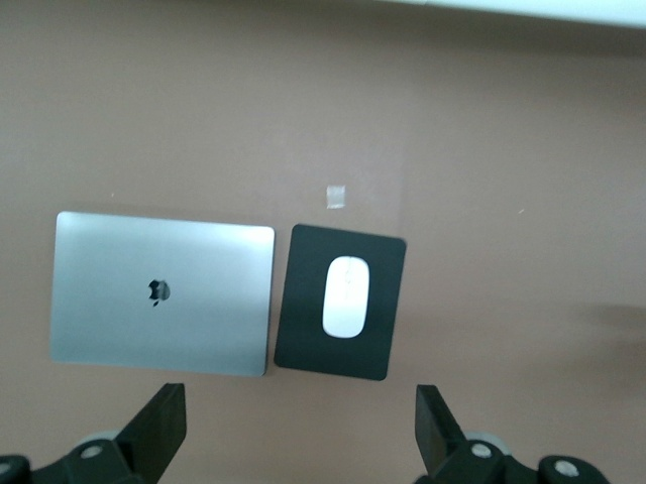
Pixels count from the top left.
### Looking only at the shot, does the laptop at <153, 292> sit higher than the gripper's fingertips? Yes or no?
yes

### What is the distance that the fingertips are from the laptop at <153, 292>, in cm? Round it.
44 centimetres

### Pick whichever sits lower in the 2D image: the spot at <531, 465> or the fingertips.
the spot at <531, 465>

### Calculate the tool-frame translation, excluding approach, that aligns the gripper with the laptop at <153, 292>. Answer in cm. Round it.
23 centimetres left, 4 centimetres down

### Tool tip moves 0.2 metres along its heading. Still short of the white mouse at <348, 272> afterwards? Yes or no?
yes

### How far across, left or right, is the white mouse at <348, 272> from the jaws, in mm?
41 millimetres right

